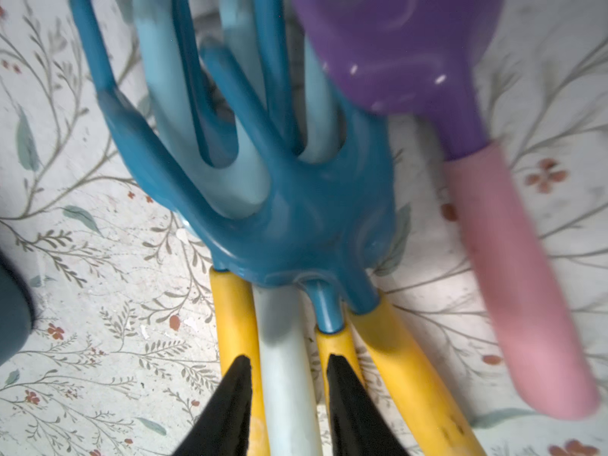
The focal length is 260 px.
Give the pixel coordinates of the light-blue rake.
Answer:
(285, 343)

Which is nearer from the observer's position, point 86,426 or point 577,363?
point 577,363

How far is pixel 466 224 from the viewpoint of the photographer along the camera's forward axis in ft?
0.33

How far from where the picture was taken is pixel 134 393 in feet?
0.60

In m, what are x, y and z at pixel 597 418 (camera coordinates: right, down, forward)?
(0.144, 0.087, 0.133)

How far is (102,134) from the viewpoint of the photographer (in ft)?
0.42

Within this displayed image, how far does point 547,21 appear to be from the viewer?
0.09 metres

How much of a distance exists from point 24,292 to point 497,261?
27.8 centimetres

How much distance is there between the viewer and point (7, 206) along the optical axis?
15.0cm

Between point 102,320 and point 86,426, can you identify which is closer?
point 102,320

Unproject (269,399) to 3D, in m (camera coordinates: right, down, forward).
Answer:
(-0.015, 0.068, 0.109)

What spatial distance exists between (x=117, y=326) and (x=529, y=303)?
0.22 metres

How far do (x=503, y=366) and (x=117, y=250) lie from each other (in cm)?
21.5

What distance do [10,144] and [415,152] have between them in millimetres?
216

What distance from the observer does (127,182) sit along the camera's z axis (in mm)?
133

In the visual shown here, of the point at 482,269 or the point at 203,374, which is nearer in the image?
the point at 482,269

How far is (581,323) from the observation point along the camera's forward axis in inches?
4.69

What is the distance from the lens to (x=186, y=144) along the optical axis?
0.09 m
